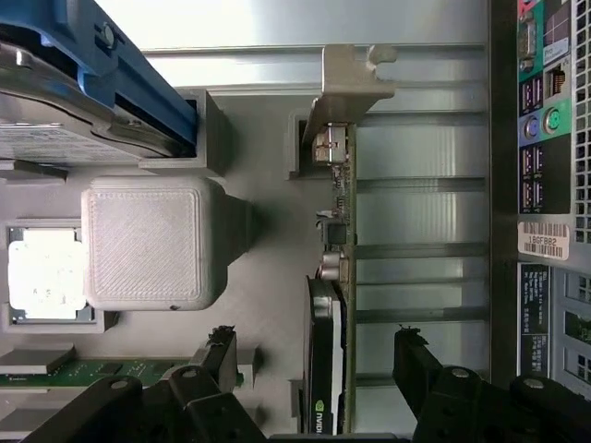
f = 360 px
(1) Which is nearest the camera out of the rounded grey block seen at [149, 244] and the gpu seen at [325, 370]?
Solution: The rounded grey block is nearer.
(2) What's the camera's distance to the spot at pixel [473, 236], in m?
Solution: Approximately 0.218 m.
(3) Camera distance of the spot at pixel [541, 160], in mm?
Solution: 184 mm, roughly.
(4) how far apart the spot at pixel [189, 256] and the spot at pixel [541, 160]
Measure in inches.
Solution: I get 7.4 in.
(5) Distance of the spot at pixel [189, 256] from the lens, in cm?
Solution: Its depth is about 7.4 cm.
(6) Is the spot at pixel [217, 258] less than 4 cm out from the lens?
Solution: No.
